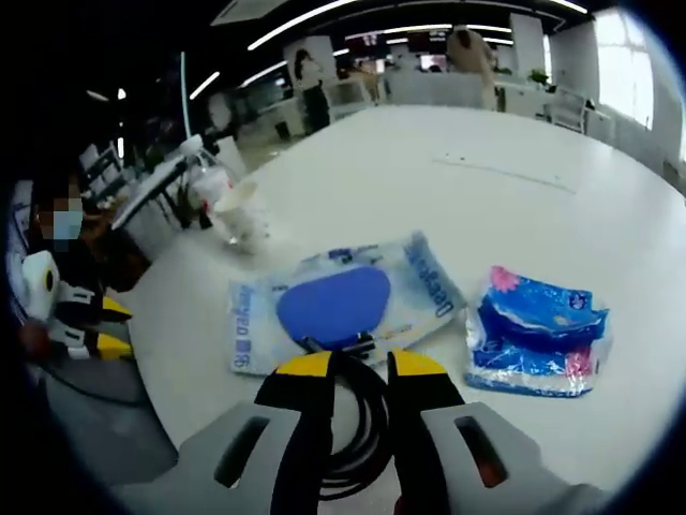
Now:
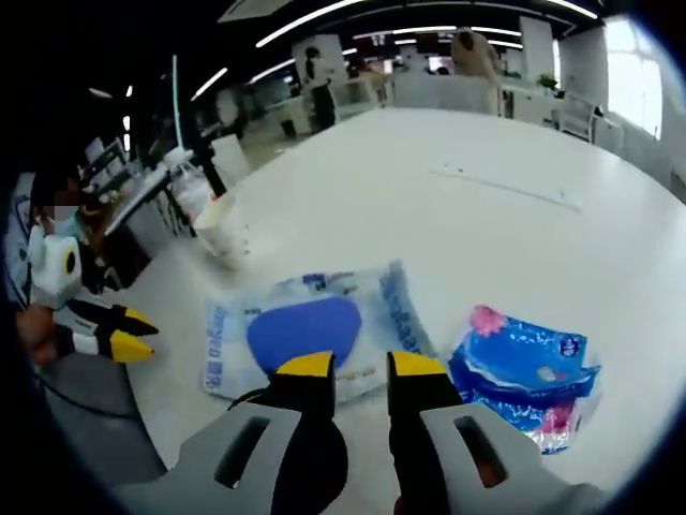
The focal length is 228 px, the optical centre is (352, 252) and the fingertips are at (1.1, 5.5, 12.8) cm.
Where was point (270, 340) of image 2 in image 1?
[300, 314]
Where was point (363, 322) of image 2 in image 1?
[393, 286]
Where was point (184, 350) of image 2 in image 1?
[205, 334]
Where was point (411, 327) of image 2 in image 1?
[440, 284]
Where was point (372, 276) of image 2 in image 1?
[396, 247]
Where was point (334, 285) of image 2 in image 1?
[361, 257]
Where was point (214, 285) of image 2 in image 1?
[234, 270]
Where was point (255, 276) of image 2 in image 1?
[277, 257]
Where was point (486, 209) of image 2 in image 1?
[489, 191]
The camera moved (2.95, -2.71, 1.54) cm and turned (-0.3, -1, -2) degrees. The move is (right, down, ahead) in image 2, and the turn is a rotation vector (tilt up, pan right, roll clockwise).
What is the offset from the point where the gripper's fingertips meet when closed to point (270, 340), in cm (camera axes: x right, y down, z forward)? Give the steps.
Same point in image 1: (300, 314)
Lens distortion: too large to triangulate
Depth by eye ≈ 18.2 cm
Right of the camera ≈ -7.2 cm
Down from the camera ≈ 7.8 cm
Offset = (right, down, depth) - fingertips = (-7.2, 7.8, 18.2) - (1.1, 5.5, 12.8) = (-8.3, 2.3, 5.4) cm
If I closed now, would that point be between the fingertips? no
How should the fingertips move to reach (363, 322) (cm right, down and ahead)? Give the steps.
Same point in image 1: (393, 286)
Lens distortion: small
Without the rotation = (393, 286) rotated by (0.3, 1, 2) degrees = (396, 286)
Parallax in y = 286 - 322 = -36 px
Pixels from centre = 286 - 252 = 34 px
Depth = (focal length × move down - pixels from centre × move ahead) / parallax = (228 × (-2.71) - 34 × 1.54) / (-36) = (-617.88 - 52.36) / (-36) = -670.24 / (-36) = 18.6 cm
Right of the camera ≈ 1.0 cm
Down from the camera ≈ 5.9 cm
Offset = (right, down, depth) - fingertips = (1.0, 5.9, 18.6) - (1.1, 5.5, 12.8) = (-0.1, 0.4, 5.8) cm
If I closed now, would that point be between the fingertips? no
